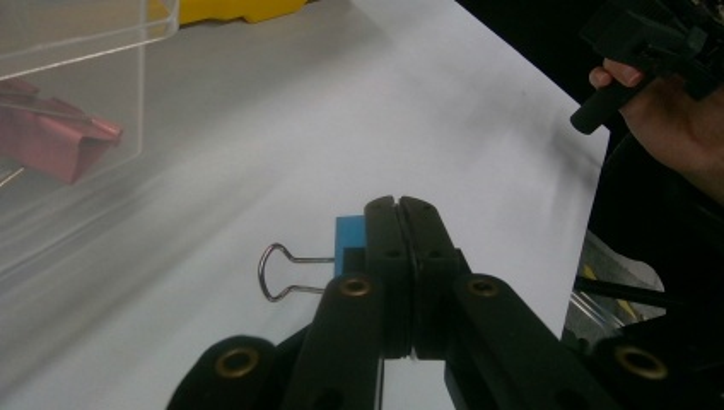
(1) Which would the camera see as farther away: the spot at (460,310) or the blue binder clip seen at (347,234)?
(1) the spot at (460,310) (2) the blue binder clip seen at (347,234)
Solution: (2)
(2) Is the spot at (178,371) further back in the scene than the spot at (366,130)?
(1) Yes (2) No
Solution: (2)
(3) Checking: how far is the spot at (620,81) from my camera right now?
(1) 27.7 cm (2) 56.7 cm
Solution: (1)
